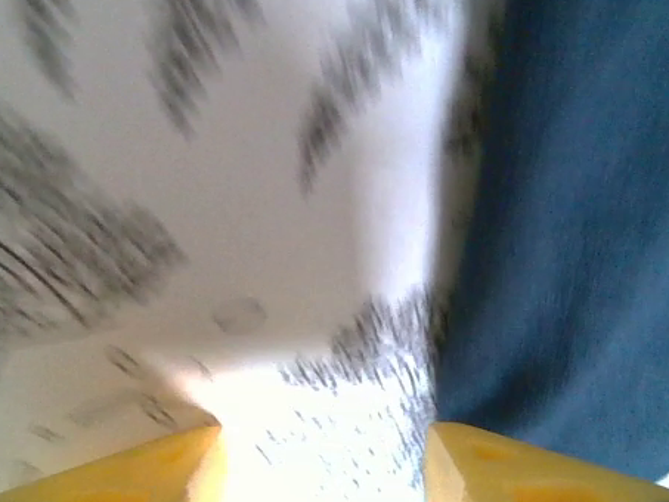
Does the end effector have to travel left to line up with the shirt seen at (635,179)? no
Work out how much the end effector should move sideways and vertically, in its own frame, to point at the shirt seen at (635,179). The gripper should go 0.048 meters right and 0.041 meters up.
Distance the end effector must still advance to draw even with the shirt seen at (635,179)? Roughly 0.016 meters ahead of the tips.
